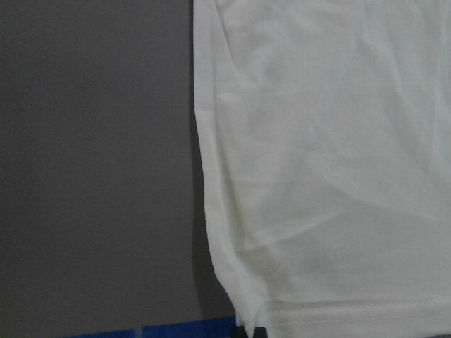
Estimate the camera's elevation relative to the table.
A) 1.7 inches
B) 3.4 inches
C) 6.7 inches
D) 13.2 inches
C
